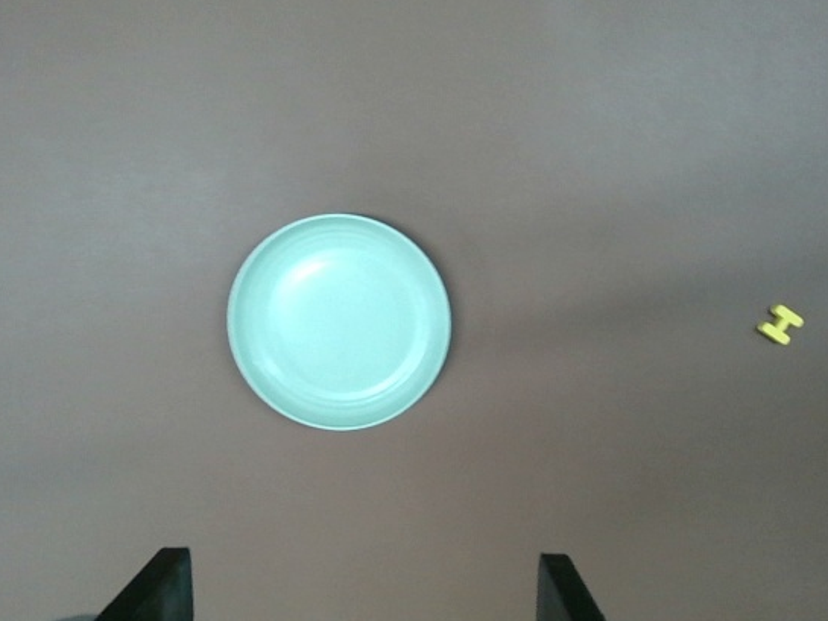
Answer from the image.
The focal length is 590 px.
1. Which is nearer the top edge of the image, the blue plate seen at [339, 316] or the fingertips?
The blue plate seen at [339, 316] is closer to the top edge than the fingertips.
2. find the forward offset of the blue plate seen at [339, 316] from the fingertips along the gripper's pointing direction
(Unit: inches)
Approximately 15.6 in.
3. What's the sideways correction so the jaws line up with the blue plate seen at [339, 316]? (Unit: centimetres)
Close to 5.0 cm left.
